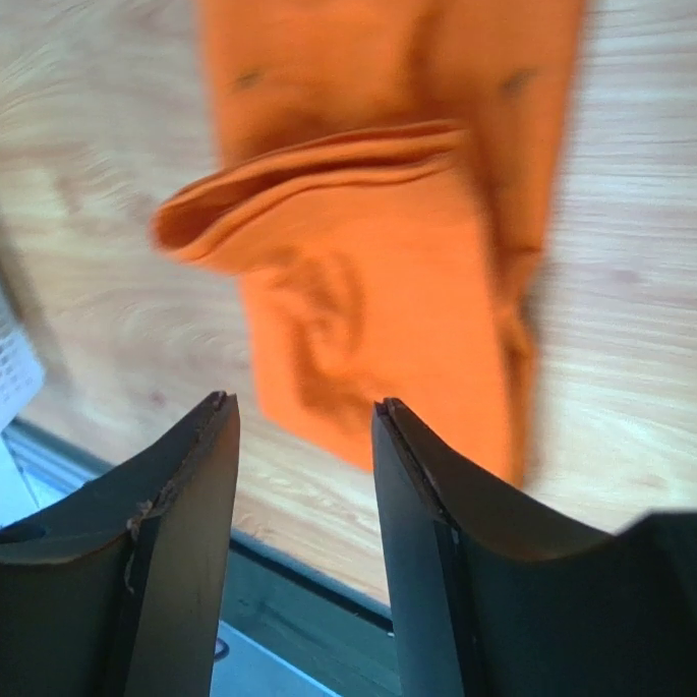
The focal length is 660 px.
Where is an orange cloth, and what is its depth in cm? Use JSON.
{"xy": [367, 215], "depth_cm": 26.8}
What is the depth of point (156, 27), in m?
0.323
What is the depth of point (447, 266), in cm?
26.4
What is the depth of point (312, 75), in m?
0.268
